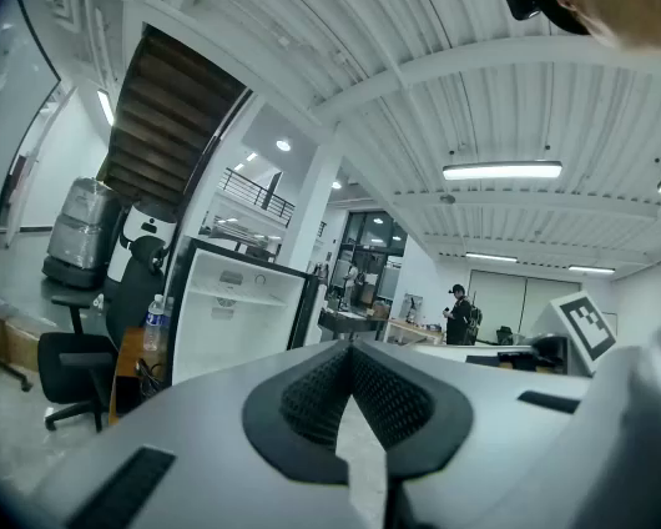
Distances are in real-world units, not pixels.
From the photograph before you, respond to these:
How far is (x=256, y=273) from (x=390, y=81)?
5.049ft

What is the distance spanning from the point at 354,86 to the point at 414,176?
1.466 metres

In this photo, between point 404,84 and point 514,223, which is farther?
point 514,223

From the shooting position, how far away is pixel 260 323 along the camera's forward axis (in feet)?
2.591

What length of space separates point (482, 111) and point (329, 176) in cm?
153.5

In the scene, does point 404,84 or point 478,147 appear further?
point 478,147

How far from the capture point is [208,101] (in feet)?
4.376

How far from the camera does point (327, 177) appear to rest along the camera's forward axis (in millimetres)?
1752

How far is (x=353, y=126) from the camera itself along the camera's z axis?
5.664ft

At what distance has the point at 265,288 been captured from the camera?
795mm

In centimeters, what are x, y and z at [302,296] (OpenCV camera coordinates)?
(-10.2, 11.6, 68.3)

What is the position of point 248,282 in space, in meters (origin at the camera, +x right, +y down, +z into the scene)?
(-0.331, 0.075, 0.741)

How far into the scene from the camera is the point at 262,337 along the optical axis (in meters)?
0.778

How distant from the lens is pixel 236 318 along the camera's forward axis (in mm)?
720

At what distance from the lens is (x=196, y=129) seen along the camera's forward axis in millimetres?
1553

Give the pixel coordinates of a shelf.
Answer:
(237, 302)

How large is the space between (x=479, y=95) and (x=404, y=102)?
64.3 centimetres

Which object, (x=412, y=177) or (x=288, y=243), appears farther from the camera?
(x=412, y=177)
